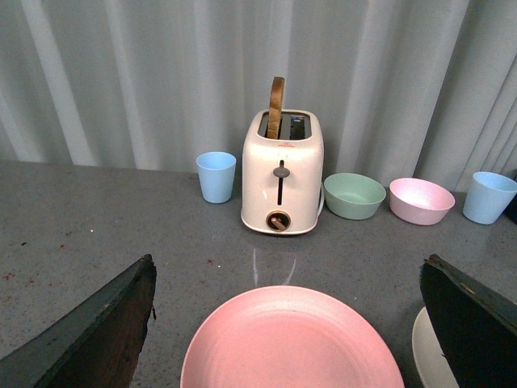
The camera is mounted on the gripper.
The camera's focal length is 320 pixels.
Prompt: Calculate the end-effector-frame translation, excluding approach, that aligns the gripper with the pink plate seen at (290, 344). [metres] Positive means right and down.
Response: +0.030, +0.279

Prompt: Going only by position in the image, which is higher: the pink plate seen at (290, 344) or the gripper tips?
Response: the gripper tips

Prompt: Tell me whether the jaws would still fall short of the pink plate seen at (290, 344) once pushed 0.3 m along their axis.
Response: no

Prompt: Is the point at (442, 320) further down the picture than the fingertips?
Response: yes

